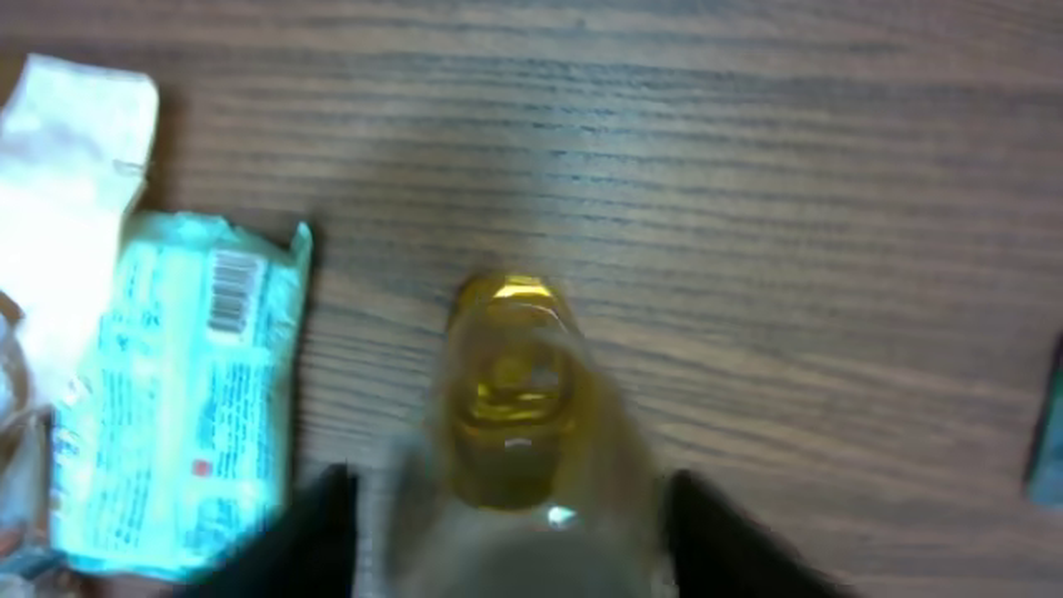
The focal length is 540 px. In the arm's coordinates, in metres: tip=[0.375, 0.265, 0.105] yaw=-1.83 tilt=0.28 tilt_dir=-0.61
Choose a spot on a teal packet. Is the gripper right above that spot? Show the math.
Teal packet: at (171, 432)
Spot straight below the gripper: (499, 341)
Gap right in the picture ≈ -0.108 m
Gap up in the picture ≈ -0.023 m
Picture right, in the arm's axes = (cos(yaw), sin(yaw)) = (cos(-1.83), sin(-1.83)) = (-0.256, -0.967)
Picture up, in the arm's axes = (-sin(yaw), cos(yaw)) = (0.967, -0.256)
Move = gap right × picture right + gap up × picture up = -0.108 × (-0.256, -0.967) + (-0.023) × (0.967, -0.256) = (0.005, 0.110) m
Goal = tip + move = (0.375, 0.265) + (0.005, 0.110) = (0.380, 0.375) m
Distance to move = √(0.005² + 0.110²) = 0.110 m
Lined up (within 0.02 m)? 0.110 ≥ 0.02, so no
